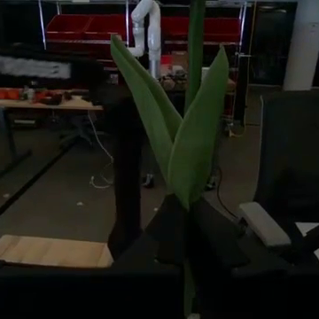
- How far is the surface at (65, 110) from where the picture was taken?
- 8 ft.
- distance camera the dark arm segment seen at (10, 66)
- 1 ft.
- Is the surface at (77, 156) farther from the camera than the surface at (161, 42), or is it the other way around?
- The surface at (77, 156).
- Is the distance from the camera to the surface at (45, 152) smaller than the distance from the camera to the surface at (194, 196)?
- No.
- For this image, determine the depth of the surface at (10, 15).
- 12 ft.
- So how far is the surface at (194, 196) from the dark arm segment seen at (10, 66)?
- 1 ft.
